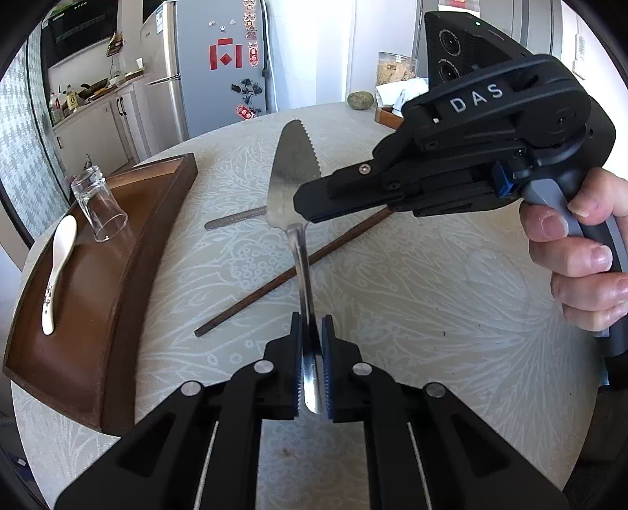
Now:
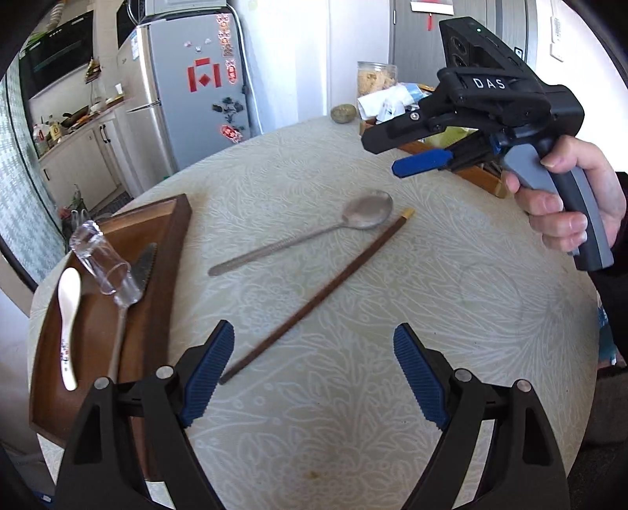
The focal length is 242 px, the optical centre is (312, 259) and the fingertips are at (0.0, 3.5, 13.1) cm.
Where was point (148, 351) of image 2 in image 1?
[125, 293]
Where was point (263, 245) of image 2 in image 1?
[264, 204]
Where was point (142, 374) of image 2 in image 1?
[114, 316]
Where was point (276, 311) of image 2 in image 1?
[268, 267]
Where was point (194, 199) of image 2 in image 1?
[201, 162]
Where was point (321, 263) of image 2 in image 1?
[321, 225]
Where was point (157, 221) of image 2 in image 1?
[161, 179]
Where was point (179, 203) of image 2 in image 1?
[185, 163]
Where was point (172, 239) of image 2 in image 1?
[173, 194]
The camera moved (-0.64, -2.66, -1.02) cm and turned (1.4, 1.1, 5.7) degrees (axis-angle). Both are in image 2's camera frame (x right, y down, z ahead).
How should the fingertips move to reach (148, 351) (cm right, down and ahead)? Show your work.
Same point in image 1: (125, 293)
Lens distortion: too large to triangulate
Depth ≈ 12.8 cm
Right of the camera ≈ -11.2 cm
Down from the camera ≈ 6.3 cm
Offset = (right, down, depth) - fingertips = (-11.2, 6.3, 12.8) - (0.0, 3.5, 13.1) = (-11.2, 2.8, -0.3) cm
Is that point where the fingertips would close? no
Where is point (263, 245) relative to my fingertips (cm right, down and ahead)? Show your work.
Same point in image 1: (264, 204)
Lens distortion: small
Corrected for the turn = (264, 204) rotated by (-1.4, -1.1, -5.7) degrees = (254, 215)
Disparity in y = 215 - 245 = -30 px
Pixels from centre = 215 - 259 = -44 px
Depth = (focal length · move down - pixels from centre · move ahead) / disparity = (242 · (-2.66) - (-44) · (-1.02)) / (-30) = (-643.72 - 44.88) / (-30) = -688.6 / (-30) = 23.0 cm
Right of the camera = (x - centre x) · depth / focal length = (263 - 312) · 23.0 / 242 = -4.7 cm
Down from the camera = (y - centre y) · depth / focal length = (245 - 259) · 23.0 / 242 = -1.3 cm
Offset = (right, down, depth) - fingertips = (-4.7, -1.3, 23.0) - (0.0, 3.5, 13.1) = (-4.7, -4.8, 9.9) cm
Is that point where the fingertips would close? no
